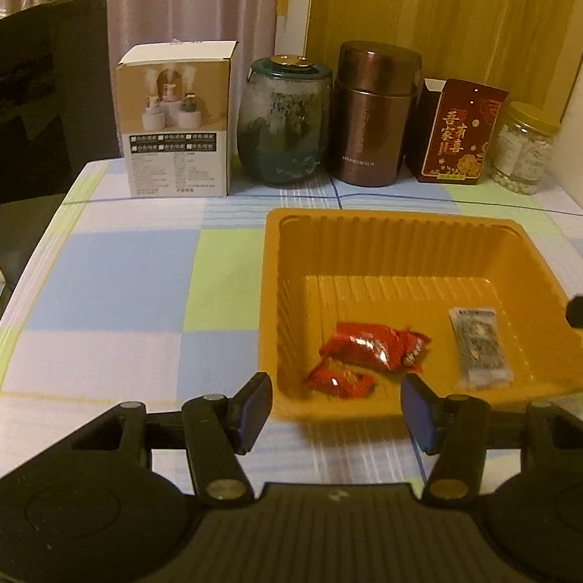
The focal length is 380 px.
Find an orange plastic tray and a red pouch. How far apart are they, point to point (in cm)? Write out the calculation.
Orange plastic tray: at (400, 270), depth ≈ 39.4 cm
Red pouch: at (329, 378), depth ≈ 28.5 cm
Offset in the image plane ≈ 11.2 cm
Depth offset = 39.4 - 28.5 = 10.9 cm
Total distance = sqrt(offset in the image plane^2 + depth offset^2) = sqrt(11.2^2 + 10.9^2) = 15.6 cm
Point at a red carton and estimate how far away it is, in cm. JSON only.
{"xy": [456, 114], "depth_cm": 47.5}
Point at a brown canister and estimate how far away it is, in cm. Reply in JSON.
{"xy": [377, 84], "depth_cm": 42.8}
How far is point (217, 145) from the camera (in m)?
0.41
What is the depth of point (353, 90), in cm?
43.8
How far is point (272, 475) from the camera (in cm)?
23.7
